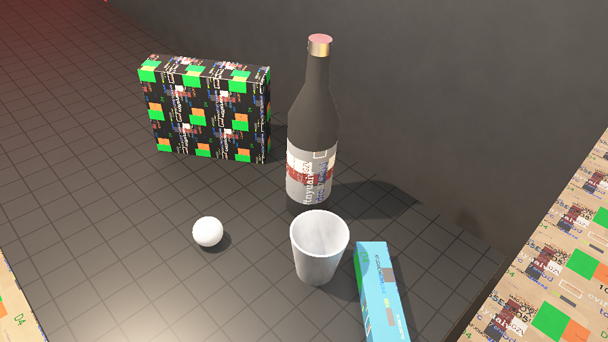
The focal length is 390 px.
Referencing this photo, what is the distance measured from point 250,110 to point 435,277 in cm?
40.5

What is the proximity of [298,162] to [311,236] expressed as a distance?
11.3 cm

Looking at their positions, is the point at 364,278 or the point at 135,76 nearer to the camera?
the point at 364,278

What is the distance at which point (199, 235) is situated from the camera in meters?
0.58

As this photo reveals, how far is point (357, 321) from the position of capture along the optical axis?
527 mm

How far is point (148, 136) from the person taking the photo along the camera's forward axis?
80.4cm

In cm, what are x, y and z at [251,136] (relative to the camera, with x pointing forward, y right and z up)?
(71.5, -9.7, 6.3)

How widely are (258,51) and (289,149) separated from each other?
57.4 cm

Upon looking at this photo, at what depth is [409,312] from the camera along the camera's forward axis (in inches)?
21.30

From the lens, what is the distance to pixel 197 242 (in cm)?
59.0

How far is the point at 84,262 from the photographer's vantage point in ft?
1.88

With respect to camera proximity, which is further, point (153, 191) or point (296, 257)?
point (153, 191)

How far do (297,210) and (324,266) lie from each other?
14.6 cm

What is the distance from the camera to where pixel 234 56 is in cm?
115.6

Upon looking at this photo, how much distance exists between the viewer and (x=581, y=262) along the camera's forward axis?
1.39m

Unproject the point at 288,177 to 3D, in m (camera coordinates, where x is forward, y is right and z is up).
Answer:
(0.620, -0.025, -0.010)

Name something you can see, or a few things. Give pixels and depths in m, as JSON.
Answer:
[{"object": "ball", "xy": [207, 231], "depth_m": 0.577}, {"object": "cup", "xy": [317, 241], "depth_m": 0.587}, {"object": "box", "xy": [208, 106], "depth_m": 0.684}, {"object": "bottle", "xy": [312, 134], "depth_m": 0.535}]

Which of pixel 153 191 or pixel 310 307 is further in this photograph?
pixel 153 191
